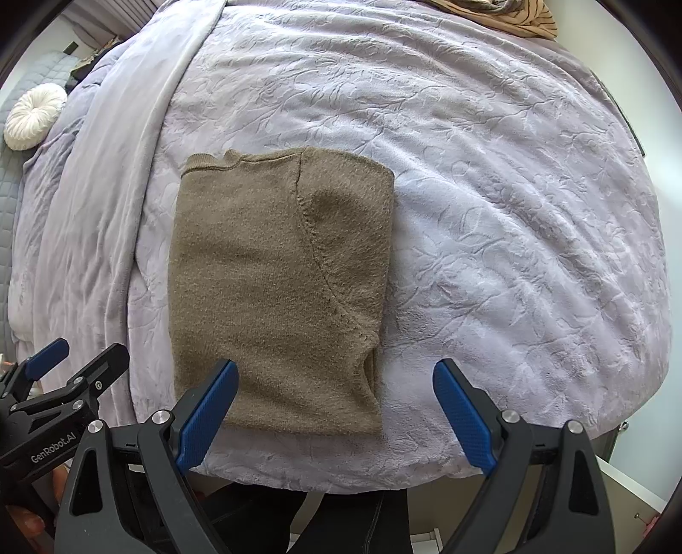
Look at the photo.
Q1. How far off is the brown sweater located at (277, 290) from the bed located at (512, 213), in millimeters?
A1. Measured point to point, the bed located at (512, 213) and the brown sweater located at (277, 290) are 250 mm apart.

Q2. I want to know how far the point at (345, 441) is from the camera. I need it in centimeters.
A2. Looking through the camera, the point at (345, 441) is about 21.9 cm away.

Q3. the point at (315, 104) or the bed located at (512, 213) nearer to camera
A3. Comparing the point at (315, 104) and the bed located at (512, 213), the smaller distance from the camera belongs to the bed located at (512, 213).

